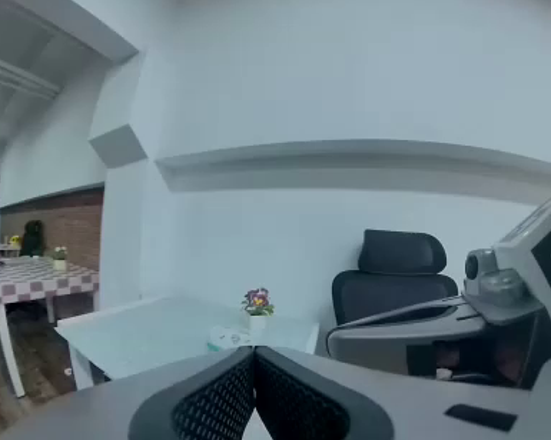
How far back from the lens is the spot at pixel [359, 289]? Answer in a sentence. From where the picture was taken, the spot at pixel [359, 289] is about 72.7 cm away.
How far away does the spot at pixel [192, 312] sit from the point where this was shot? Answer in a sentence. The estimated depth of the spot at pixel [192, 312] from the camera is 83.4 cm.
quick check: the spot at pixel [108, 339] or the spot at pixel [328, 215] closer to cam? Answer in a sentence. Of the spot at pixel [108, 339] and the spot at pixel [328, 215], the shallower in depth is the spot at pixel [108, 339].
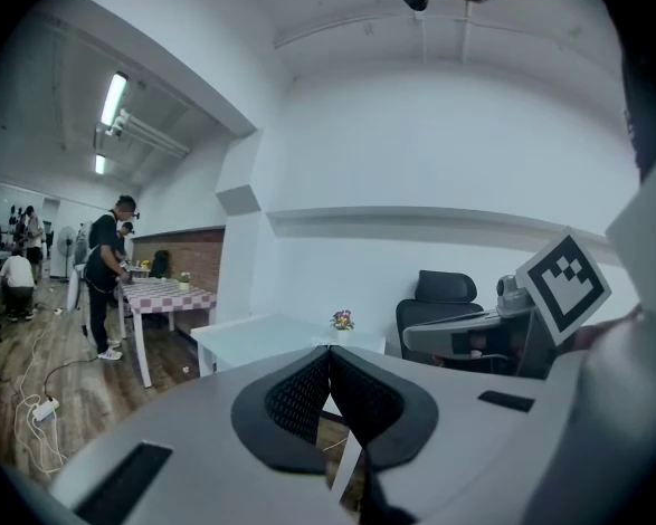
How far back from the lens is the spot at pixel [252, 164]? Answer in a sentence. From where the picture was taken, the spot at pixel [252, 164] is about 104.4 cm away.
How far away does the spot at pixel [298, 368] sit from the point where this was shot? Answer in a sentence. The estimated depth of the spot at pixel [298, 368] from the camera is 7.5 cm.
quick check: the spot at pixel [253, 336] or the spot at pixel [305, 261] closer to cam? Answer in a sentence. Of the spot at pixel [253, 336] and the spot at pixel [305, 261], the shallower in depth is the spot at pixel [253, 336].
